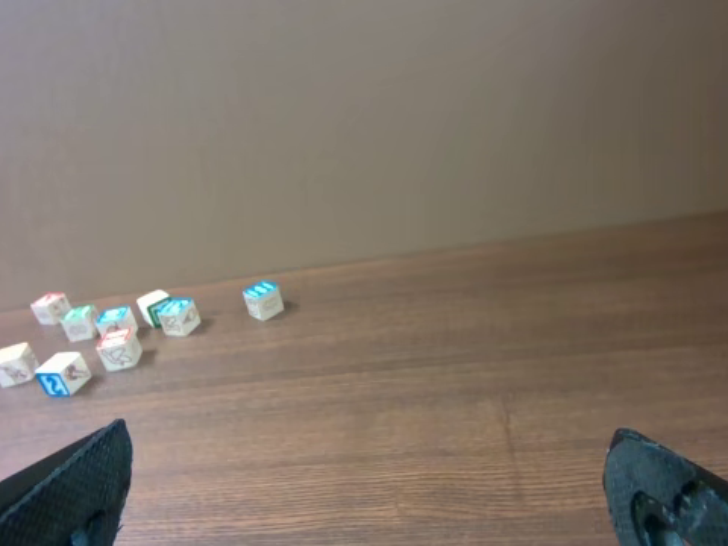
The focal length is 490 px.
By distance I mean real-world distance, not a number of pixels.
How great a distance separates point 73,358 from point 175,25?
35.8 cm

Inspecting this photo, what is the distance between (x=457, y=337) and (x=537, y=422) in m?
0.12

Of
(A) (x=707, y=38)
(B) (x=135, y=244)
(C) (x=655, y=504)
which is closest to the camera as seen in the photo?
(C) (x=655, y=504)

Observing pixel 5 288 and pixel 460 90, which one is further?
pixel 5 288

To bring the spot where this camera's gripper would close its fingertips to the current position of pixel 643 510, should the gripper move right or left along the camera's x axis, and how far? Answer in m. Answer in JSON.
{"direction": "right", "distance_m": 0.047}

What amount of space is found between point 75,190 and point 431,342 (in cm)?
48.1

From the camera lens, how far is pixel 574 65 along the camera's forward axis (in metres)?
0.52

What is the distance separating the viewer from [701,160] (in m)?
0.56

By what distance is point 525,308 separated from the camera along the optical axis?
46.9 centimetres

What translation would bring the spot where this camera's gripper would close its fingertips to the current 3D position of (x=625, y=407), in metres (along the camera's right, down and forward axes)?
(0.181, 0.059, 0.242)

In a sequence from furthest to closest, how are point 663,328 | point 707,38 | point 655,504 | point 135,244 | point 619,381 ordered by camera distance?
point 135,244 → point 707,38 → point 663,328 → point 619,381 → point 655,504

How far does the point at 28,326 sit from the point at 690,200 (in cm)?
84.3

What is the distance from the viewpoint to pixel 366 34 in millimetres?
517

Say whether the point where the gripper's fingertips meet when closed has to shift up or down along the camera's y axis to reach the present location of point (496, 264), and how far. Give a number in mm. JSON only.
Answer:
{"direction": "up", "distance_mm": 44}

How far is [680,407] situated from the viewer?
0.33 meters

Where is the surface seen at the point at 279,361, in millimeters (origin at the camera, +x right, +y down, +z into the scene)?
(-78, 83, 461)

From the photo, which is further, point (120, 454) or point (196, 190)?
point (196, 190)

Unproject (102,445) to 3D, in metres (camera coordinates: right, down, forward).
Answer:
(-0.046, 0.030, 0.086)

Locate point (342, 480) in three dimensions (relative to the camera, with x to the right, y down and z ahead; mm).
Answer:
(-14, 137, 325)

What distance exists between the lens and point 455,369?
40.7cm

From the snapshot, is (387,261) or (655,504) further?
(387,261)

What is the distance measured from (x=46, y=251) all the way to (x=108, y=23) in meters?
0.31

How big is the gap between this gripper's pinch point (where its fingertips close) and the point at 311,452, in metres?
0.28

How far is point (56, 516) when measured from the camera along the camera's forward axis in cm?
7.4

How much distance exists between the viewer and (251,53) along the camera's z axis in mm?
531

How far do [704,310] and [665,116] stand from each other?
0.24 metres

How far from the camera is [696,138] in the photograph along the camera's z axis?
552 mm
